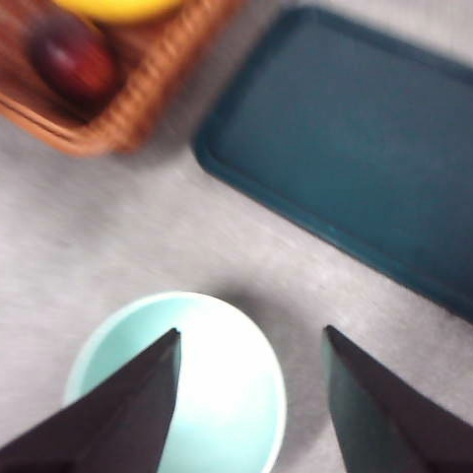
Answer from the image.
**The dark tray at (413, 158) closer than 12 cm to the fingertips?**
No

**How far forward is the teal bowl at (227, 428), measured from the fingertips along where the gripper points? Answer in a sentence.**
The teal bowl at (227, 428) is 11.3 cm ahead.

**Tell me the up/down offset of the teal bowl at (227, 428) relative to the end effector's line of sight in the wrist image. Answer in a sentence.**
Moving 14.2 cm down aligns it.

